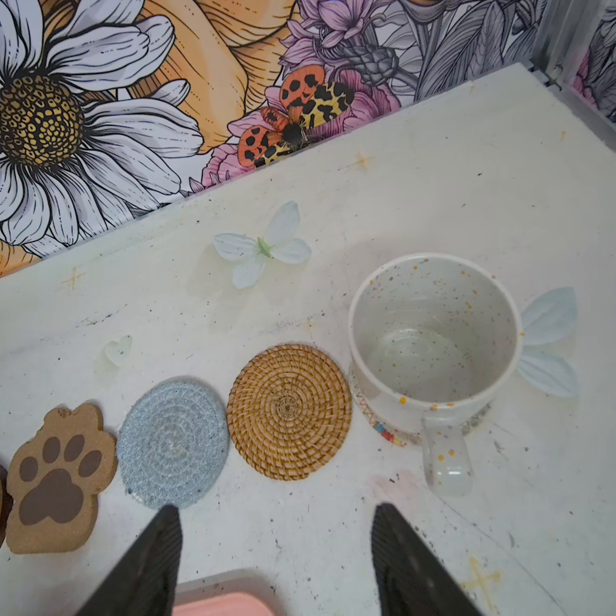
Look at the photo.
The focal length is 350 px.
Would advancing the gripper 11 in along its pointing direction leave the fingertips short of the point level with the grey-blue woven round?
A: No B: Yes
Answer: A
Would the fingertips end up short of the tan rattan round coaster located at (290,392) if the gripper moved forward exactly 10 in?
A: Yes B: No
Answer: B
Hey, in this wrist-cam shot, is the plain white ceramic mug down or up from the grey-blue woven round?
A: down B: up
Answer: B
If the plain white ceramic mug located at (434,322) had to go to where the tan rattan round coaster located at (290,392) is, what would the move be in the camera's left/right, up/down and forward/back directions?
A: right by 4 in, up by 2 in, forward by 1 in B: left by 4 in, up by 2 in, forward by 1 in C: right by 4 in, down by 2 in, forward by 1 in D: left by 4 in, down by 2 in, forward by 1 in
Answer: D
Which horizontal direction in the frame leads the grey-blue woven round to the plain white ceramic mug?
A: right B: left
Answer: A
